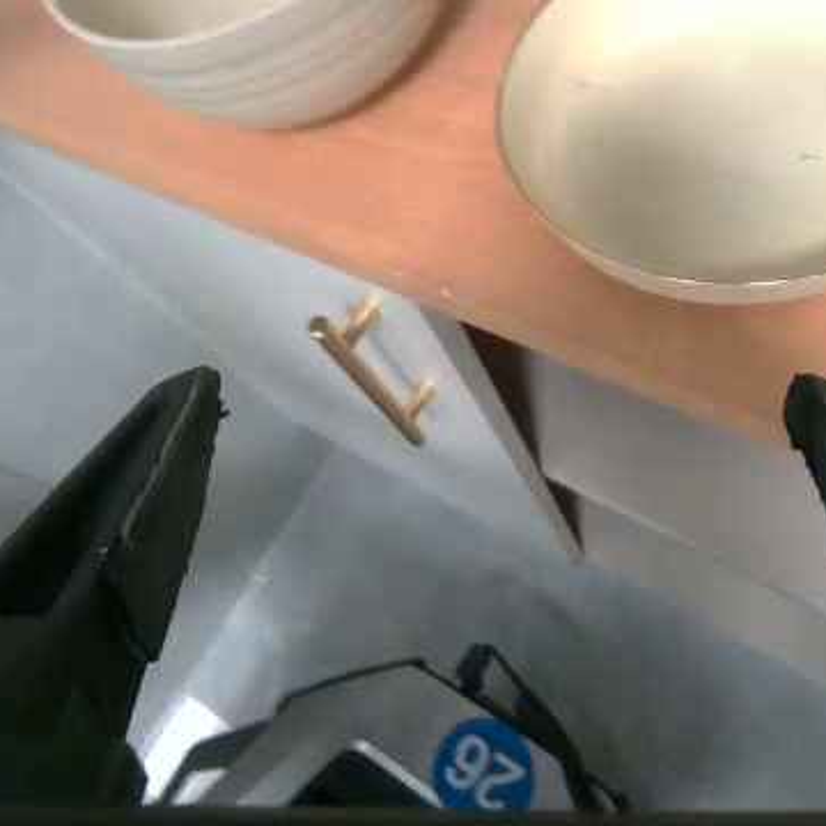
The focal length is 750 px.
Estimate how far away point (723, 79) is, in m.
0.244
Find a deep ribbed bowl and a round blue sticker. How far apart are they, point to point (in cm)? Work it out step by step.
Deep ribbed bowl: pixel (265, 65), depth: about 22.8 cm
Round blue sticker: pixel (485, 758), depth: about 68.6 cm
Offset in the image plane: about 43.1 cm
Depth offset = 68.6 - 22.8 = 45.8 cm
Distance = sqrt(offset in the image plane^2 + depth offset^2) = sqrt(43.1^2 + 45.8^2) = 62.9 cm
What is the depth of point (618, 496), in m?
0.534
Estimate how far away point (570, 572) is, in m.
0.940
